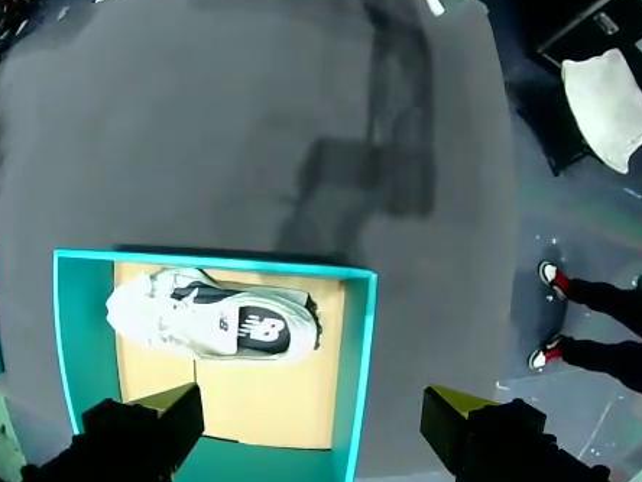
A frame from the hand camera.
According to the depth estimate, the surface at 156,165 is 41.4 centimetres from the camera.
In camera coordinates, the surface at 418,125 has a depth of 44.1 centimetres.
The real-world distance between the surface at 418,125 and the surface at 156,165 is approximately 40.6 centimetres.
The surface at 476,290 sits 43.2 centimetres from the camera.
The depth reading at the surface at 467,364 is 42.3 centimetres.
